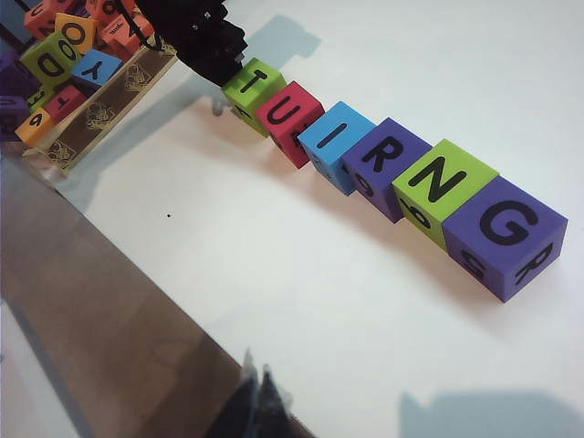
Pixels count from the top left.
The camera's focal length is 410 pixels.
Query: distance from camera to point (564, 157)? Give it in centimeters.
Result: Depth: 31.1 cm.
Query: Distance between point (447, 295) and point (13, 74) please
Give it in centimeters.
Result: 65.0 cm
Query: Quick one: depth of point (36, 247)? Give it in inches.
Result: Maybe 72.7 in.
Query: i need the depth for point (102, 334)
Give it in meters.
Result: It's roughly 1.430 m from the lens.
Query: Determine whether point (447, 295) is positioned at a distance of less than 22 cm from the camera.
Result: no
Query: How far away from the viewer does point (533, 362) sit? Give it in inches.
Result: Roughly 10.0 in from the viewpoint.
